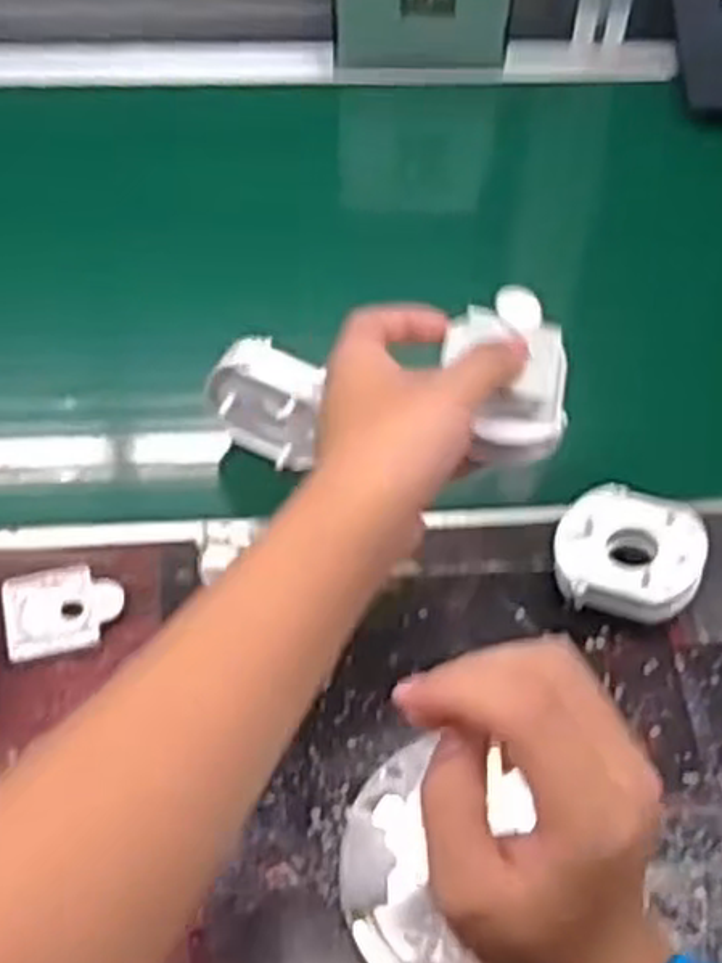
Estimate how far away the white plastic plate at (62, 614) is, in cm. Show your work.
Edge pixels: (1, 613), (124, 613)
Actual size ≈ 6.0 cm
Size in the image = 124 - 1 = 123 px
Focal length ≈ 1080 px
Distance = focal length · actual size / size in the image = 1080 · 6.0 / 123 = 52.7 cm
